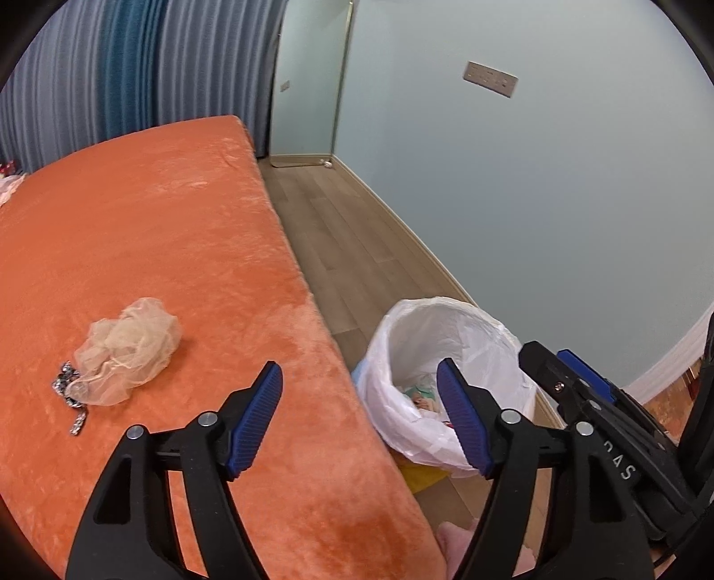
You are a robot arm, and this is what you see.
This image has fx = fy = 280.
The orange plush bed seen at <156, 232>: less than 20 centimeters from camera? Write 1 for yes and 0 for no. 0
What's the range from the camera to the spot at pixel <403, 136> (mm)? about 1241 millimeters
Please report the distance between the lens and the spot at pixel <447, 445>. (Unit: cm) about 24 centimeters
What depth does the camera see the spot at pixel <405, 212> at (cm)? about 139 centimeters
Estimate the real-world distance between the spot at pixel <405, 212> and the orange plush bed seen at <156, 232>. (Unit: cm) about 120 centimeters
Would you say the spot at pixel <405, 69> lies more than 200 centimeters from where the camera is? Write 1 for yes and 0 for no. 0
